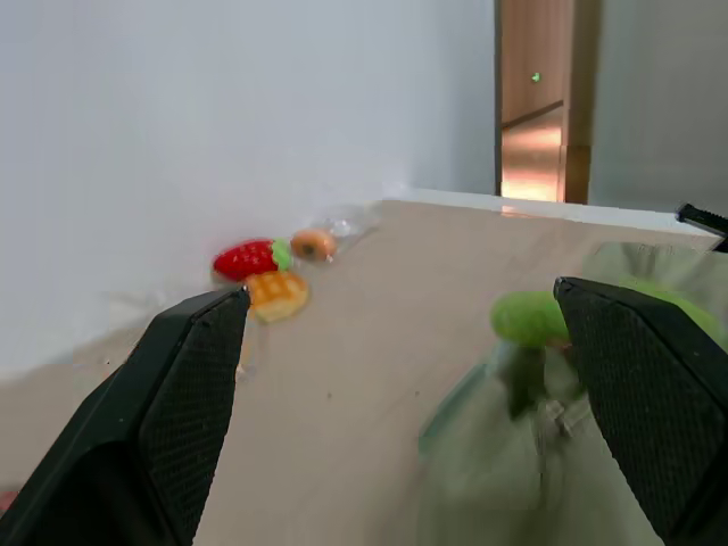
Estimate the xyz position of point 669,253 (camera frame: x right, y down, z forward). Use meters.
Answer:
(0.163, -0.011, 0.239)

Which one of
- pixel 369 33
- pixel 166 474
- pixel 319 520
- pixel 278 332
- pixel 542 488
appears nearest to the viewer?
pixel 166 474

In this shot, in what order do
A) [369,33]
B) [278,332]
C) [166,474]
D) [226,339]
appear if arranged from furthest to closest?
[369,33]
[278,332]
[226,339]
[166,474]

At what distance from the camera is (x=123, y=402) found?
6.1 centimetres

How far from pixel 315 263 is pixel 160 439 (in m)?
0.63

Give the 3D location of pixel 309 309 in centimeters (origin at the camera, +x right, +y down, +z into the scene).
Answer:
(-7.1, 4.6, 56.4)

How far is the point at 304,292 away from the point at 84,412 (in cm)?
51.1

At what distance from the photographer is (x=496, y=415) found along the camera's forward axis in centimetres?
16.0

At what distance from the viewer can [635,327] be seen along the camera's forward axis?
0.242 feet

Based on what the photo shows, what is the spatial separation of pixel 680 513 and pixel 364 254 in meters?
0.64

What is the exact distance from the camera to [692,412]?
0.06 metres

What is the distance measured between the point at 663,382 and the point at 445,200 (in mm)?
849

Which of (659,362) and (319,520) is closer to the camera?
(659,362)

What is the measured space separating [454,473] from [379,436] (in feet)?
0.71

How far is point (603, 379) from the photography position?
8.3cm

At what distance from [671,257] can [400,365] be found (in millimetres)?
259

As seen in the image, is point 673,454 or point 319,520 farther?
point 319,520

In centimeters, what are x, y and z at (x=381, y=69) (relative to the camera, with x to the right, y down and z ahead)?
(2.9, -39.5, 86.5)

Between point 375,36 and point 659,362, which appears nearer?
point 659,362

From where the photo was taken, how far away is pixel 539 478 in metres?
0.15

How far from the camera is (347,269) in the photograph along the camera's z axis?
2.171 ft

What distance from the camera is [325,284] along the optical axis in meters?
0.62

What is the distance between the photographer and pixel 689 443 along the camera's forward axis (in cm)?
6.2
